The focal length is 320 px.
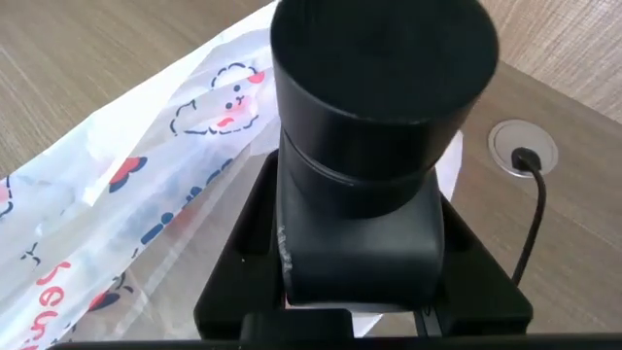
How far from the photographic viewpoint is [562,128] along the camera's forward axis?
278mm

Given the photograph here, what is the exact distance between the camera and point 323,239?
72 millimetres

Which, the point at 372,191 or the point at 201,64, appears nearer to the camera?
the point at 372,191

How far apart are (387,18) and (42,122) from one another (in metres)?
0.396

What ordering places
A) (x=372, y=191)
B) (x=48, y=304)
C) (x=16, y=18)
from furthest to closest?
1. (x=16, y=18)
2. (x=48, y=304)
3. (x=372, y=191)

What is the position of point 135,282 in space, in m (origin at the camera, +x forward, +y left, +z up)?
(0.246, 0.137, -0.085)

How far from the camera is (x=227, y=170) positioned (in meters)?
0.269

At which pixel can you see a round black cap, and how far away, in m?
[380,126], 0.045 m

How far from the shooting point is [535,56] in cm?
28.5

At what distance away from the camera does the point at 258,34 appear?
0.202m

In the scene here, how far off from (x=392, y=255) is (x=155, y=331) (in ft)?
0.792

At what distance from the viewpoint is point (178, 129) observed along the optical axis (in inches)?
8.43

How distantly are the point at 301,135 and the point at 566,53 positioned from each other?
314 millimetres

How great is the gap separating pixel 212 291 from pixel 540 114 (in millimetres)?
325

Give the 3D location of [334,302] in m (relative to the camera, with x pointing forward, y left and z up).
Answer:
(0.078, -0.006, -0.032)

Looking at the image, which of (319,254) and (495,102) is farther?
(495,102)

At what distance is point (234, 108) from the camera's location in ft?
0.768

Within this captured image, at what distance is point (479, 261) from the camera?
82mm
